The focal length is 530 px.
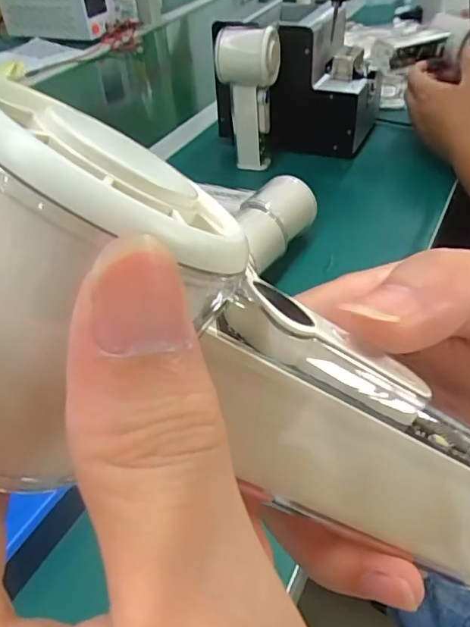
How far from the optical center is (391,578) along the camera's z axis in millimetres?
122

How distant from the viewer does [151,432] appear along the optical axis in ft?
0.224

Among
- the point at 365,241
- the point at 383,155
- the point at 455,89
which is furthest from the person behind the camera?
the point at 383,155

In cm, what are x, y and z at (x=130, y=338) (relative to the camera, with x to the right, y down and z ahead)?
(-1.4, 0.3, 6.9)

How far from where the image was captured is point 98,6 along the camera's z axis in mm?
1168

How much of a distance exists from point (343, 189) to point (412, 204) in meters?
0.076

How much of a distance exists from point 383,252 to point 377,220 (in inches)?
1.94

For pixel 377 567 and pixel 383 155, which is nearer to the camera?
pixel 377 567

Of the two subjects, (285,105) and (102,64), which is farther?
(102,64)

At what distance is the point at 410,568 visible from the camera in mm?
122

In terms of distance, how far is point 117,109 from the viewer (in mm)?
1242

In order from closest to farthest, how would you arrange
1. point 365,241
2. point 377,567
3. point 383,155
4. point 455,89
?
point 377,567 < point 365,241 < point 455,89 < point 383,155

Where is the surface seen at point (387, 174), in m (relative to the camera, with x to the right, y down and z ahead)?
(0.175, -0.159, 0.610)

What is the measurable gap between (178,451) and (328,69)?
26.54 inches

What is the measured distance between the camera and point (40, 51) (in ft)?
3.570

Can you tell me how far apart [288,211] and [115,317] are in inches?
16.63

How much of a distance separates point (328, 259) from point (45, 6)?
1.021 metres

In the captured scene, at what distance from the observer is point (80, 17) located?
1.129m

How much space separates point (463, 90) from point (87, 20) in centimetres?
89.5

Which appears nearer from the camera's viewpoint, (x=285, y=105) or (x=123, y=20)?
(x=285, y=105)

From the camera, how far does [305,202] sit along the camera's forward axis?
48.5cm

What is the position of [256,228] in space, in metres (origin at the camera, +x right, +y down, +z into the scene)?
(0.019, -0.074, 0.461)

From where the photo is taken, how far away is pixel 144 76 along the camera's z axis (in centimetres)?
129.4
